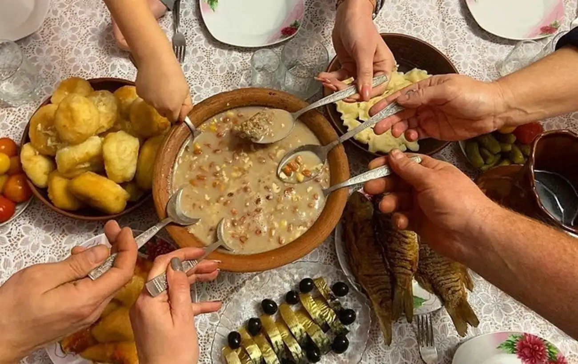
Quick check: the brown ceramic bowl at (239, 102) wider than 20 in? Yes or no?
no
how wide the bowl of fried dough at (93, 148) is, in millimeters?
Best guess: 191 mm.
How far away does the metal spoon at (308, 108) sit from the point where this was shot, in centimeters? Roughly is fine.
Somewhere near 103 cm.
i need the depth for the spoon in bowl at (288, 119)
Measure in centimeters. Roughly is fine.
Roughly 104 cm.
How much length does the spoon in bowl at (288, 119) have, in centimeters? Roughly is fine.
Estimated 20 cm.
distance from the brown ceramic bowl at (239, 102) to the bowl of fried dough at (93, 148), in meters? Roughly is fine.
0.20 m or so.
